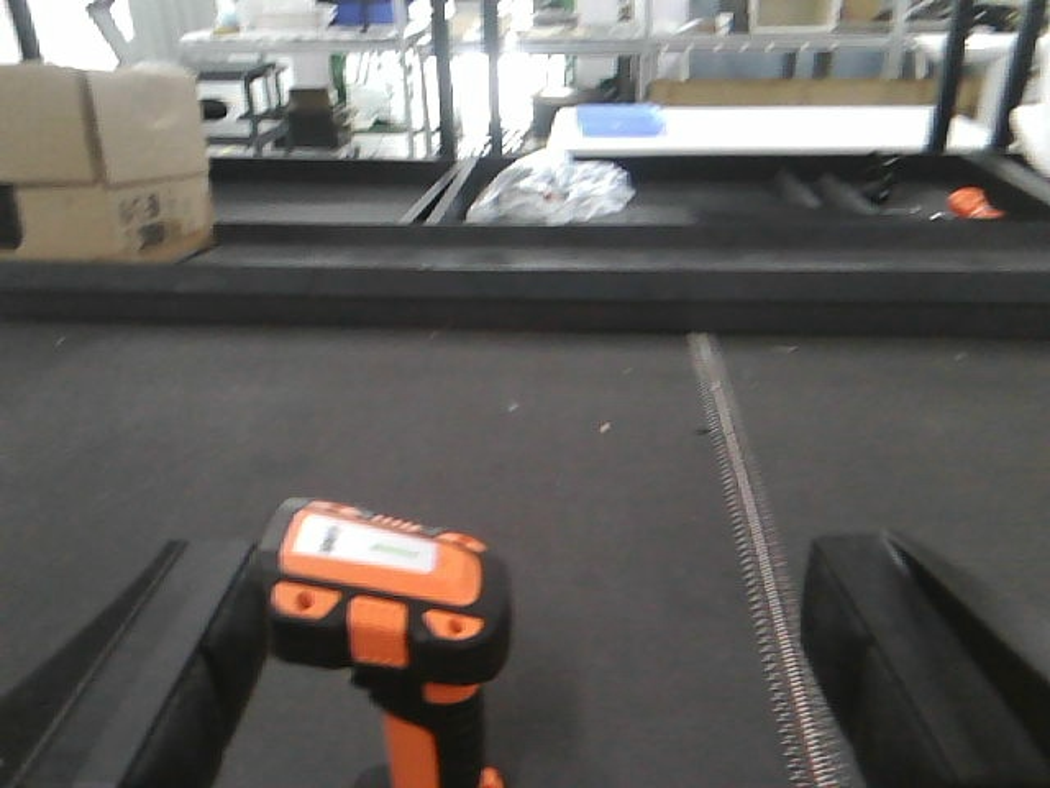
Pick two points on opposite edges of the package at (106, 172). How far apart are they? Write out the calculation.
Real span ≈ 21.7 cm
Edges: (106, 73), (106, 258)
Span in pixels = 258 - 73 = 185 px
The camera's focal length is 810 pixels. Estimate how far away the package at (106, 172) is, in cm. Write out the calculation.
Distance = focal length · real span / span in pixels = 810 · 21.7 / 185 = 95.0 cm
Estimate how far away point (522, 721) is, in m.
0.469
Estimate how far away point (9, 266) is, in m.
0.988
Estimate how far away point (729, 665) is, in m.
0.501
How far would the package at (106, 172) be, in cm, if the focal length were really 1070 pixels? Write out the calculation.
Distance = focal length · real span / span in pixels = 1070 · 21.7 / 185 = 125.5 cm
